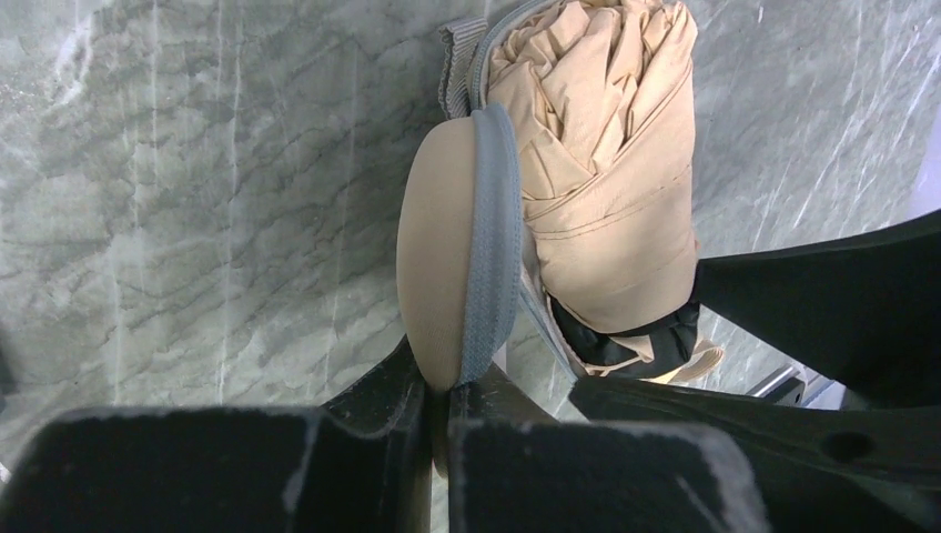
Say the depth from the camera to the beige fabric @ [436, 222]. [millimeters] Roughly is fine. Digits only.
89
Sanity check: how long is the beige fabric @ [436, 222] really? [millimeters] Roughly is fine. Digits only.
53
